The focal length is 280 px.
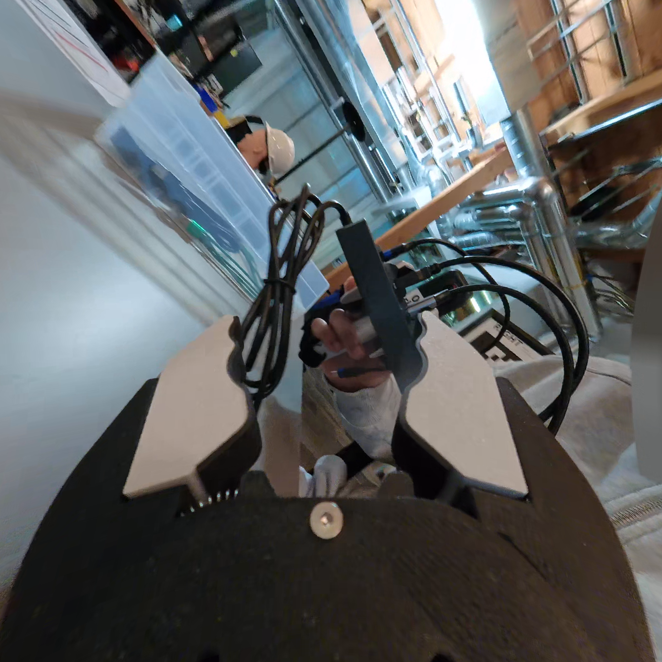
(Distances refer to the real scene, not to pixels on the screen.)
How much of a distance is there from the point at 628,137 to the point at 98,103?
3.600 m

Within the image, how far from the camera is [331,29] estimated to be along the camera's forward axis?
4051 mm

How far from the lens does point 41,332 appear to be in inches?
4.70

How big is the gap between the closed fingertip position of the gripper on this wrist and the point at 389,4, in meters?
5.600

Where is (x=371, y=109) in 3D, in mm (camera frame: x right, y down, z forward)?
(653, -3570, 4476)

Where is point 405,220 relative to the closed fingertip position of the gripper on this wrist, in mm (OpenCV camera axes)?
(758, -1111, 2672)

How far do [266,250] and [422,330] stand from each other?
28.7 centimetres

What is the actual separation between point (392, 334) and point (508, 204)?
10.211ft

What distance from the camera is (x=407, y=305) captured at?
20.9 cm

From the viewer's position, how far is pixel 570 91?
2.474 m

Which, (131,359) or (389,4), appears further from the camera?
(389,4)

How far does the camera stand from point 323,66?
195.59 inches

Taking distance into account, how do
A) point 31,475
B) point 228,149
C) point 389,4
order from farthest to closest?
1. point 389,4
2. point 228,149
3. point 31,475

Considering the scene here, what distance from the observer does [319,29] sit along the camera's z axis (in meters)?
4.222

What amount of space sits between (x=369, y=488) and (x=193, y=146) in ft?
1.481

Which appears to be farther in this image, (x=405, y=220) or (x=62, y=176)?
(x=405, y=220)

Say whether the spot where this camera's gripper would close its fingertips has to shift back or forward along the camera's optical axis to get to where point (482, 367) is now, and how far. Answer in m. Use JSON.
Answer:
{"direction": "back", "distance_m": 0.054}

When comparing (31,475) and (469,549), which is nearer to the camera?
(469,549)

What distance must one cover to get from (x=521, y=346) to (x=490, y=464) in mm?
916

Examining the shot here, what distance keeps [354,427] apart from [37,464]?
0.334 metres

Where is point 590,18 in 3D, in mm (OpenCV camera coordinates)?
(1921, -2317, 2056)

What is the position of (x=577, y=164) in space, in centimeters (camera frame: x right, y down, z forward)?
(240.2, -162.1, 271.2)

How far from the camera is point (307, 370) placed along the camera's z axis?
3030 mm

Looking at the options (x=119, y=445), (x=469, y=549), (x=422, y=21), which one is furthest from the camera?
(x=422, y=21)

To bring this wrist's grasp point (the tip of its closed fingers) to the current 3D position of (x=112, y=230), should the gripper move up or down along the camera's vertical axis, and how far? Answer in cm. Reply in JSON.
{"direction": "up", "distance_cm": 6.5}

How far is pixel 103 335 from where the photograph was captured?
145mm

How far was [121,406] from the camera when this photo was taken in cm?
13.0
